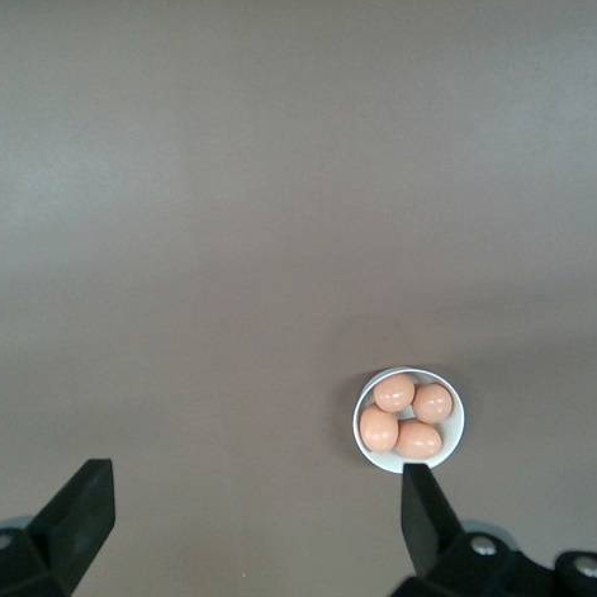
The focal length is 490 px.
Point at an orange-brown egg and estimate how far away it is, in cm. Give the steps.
Position in the image: (420, 439)
Edge pixels: (398, 436), (441, 444)
Size in pixels = sqrt((441 - 398)^2 + (444 - 436)^2) = 44 px
Real size ≈ 4.5 cm
Depth = focal length * real size / size in pixels = 490 * 4.5 / 44 = 50.1 cm
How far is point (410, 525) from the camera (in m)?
0.14
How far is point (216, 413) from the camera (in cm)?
56.8
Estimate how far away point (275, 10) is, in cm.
49.5
